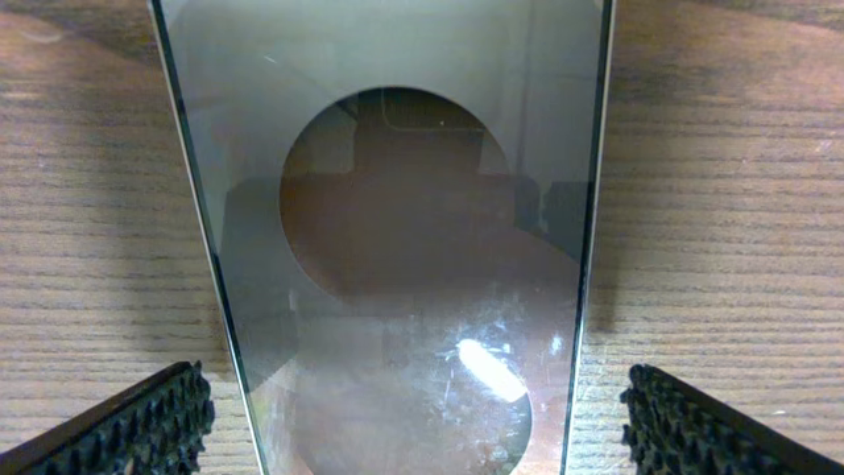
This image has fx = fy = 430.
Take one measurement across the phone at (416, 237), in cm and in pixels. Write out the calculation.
Real size: about 8.5 cm
Edge pixels: (205, 237), (591, 237)
Apparent size = 591 - 205 = 386 px
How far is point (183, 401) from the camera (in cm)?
8.4
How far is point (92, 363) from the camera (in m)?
0.10
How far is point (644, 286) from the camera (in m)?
0.10
